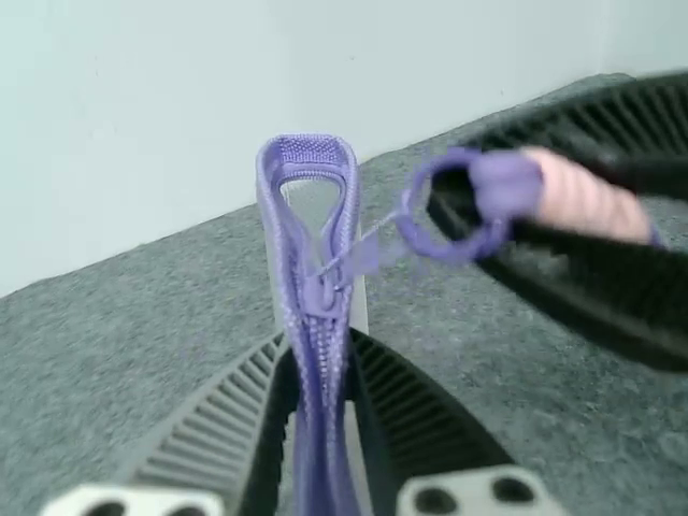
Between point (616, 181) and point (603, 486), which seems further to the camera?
point (603, 486)

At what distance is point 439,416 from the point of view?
9.5cm

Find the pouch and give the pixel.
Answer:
(310, 205)

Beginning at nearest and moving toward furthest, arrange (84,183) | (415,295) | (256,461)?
1. (256,461)
2. (415,295)
3. (84,183)

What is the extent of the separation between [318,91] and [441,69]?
16.3cm

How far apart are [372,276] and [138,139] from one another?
0.266m

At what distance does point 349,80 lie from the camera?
0.548 meters

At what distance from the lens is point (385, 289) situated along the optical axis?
0.428 metres

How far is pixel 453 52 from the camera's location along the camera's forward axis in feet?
1.927

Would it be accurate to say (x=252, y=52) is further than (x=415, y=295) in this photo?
Yes

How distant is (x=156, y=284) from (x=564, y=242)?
17.18 inches

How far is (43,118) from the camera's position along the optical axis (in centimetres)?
43.2

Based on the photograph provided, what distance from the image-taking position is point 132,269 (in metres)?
0.497

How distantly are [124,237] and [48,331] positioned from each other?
0.123 meters

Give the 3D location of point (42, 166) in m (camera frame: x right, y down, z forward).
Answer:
(-0.276, -0.085, 0.449)

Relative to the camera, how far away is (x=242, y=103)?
1.663 feet

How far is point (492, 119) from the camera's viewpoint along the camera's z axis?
65.6 centimetres

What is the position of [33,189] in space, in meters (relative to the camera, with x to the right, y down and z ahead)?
(-0.288, -0.064, 0.454)
